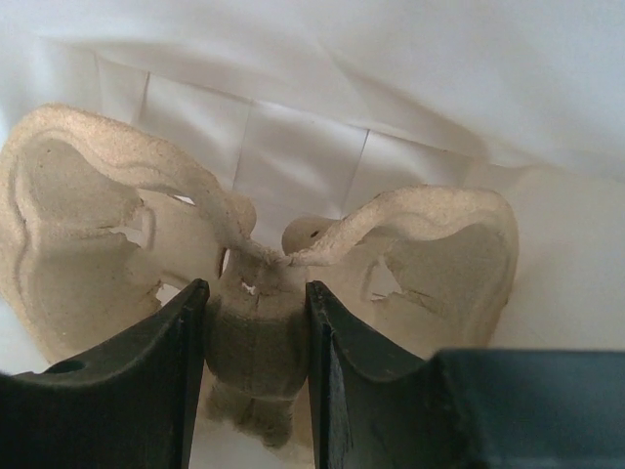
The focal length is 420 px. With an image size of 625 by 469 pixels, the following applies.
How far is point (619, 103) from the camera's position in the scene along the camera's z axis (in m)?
0.255

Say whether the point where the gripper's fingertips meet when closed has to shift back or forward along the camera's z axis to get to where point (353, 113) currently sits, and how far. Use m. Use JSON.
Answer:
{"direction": "forward", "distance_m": 0.111}

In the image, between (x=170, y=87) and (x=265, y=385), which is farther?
(x=170, y=87)

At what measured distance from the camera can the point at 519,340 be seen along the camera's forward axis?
30.3cm

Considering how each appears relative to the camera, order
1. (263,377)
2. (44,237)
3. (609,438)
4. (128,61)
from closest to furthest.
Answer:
(609,438)
(263,377)
(44,237)
(128,61)

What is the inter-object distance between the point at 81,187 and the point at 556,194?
264 millimetres

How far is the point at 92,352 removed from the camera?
0.262 ft

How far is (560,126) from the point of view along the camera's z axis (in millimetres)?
259

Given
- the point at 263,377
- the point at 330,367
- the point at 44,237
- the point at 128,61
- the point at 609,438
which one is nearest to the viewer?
the point at 609,438

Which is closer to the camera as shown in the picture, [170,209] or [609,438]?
[609,438]

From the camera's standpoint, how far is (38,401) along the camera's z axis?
4.1 centimetres

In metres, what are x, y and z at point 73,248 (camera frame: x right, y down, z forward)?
(-0.092, 0.005, 0.155)

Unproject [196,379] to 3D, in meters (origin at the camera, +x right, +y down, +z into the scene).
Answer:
(-0.033, 0.041, 0.116)

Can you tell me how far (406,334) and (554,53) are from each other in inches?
7.39

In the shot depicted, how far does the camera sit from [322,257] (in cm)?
11.8

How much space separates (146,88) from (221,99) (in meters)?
0.047

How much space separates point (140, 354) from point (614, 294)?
1.032 feet

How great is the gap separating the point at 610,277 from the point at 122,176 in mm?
302

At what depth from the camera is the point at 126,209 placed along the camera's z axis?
0.160 meters

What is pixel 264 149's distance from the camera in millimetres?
266

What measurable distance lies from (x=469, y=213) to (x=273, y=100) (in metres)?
0.159

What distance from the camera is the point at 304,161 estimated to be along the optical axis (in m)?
0.268

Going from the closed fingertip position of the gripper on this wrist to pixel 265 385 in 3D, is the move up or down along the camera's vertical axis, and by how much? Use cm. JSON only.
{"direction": "down", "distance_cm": 2.5}

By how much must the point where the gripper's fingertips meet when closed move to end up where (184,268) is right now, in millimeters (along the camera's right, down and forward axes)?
(-32, -5, 21)

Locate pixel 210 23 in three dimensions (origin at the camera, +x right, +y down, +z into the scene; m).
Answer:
(-0.060, -0.123, 0.244)

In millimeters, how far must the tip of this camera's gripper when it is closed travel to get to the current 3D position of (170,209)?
47

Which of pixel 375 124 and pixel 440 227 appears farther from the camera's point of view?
pixel 375 124
